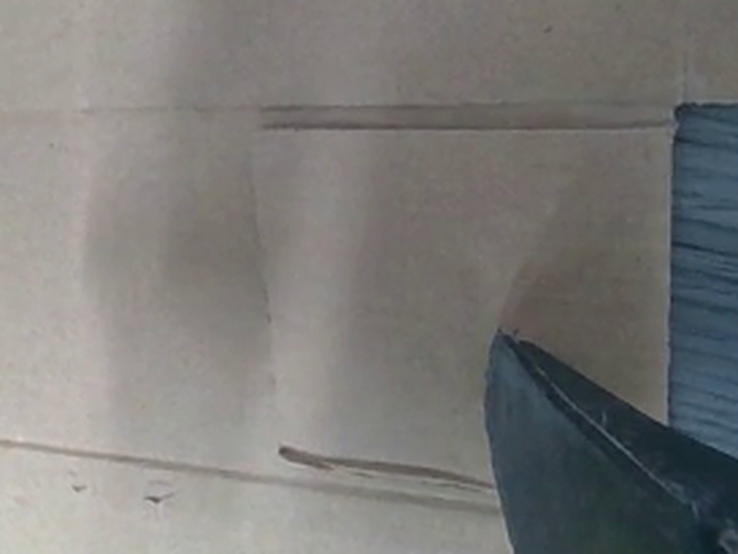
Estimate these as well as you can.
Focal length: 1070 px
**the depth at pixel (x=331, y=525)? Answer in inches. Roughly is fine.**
7

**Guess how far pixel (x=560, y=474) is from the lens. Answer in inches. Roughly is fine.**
5

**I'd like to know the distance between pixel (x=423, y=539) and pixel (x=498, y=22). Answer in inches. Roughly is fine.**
3

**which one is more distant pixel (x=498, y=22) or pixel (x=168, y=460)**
pixel (x=168, y=460)

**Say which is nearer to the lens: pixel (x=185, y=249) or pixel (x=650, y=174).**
pixel (x=650, y=174)

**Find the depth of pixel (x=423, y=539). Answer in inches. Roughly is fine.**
7

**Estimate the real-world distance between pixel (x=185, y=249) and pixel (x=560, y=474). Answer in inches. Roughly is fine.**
3

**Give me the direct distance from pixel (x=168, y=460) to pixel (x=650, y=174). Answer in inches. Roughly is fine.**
4

